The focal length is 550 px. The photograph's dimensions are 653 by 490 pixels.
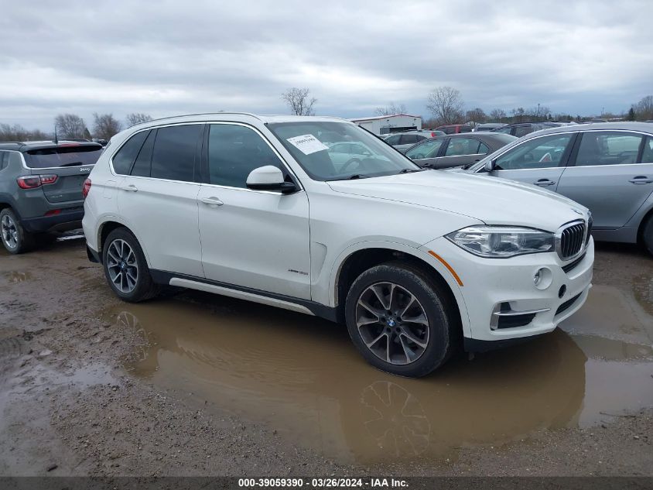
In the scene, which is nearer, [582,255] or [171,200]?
[582,255]

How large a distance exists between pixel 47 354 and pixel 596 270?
5.62 metres

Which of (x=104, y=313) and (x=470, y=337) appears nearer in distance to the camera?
(x=470, y=337)

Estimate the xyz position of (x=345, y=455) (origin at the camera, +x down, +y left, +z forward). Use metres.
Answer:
(1.16, -0.10, 3.03)

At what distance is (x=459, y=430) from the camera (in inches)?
127

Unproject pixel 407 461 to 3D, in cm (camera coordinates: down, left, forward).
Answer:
(116, -43, 295)

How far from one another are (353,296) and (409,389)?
733 millimetres

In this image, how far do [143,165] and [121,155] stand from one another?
0.46 metres

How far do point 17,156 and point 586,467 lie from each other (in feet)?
29.2

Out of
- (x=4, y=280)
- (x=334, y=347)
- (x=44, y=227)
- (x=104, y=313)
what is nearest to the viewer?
(x=334, y=347)

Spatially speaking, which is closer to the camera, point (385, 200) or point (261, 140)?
point (385, 200)

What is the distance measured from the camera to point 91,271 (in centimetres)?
735

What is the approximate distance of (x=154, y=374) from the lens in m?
4.17

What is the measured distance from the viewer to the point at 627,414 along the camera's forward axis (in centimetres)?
328

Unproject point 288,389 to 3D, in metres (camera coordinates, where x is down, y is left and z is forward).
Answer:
(1.00, 0.27, 3.83)

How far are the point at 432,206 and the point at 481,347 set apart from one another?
96cm

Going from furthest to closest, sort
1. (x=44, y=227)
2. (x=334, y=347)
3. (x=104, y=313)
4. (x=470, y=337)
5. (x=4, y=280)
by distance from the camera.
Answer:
(x=44, y=227) > (x=4, y=280) > (x=104, y=313) > (x=334, y=347) > (x=470, y=337)

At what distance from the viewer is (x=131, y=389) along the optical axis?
12.9 feet

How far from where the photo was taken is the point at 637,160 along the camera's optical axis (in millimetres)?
6544

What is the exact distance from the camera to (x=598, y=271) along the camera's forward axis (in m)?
6.12

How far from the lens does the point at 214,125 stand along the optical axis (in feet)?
16.2

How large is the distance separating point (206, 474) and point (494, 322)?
1.90m

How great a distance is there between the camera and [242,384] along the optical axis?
393cm
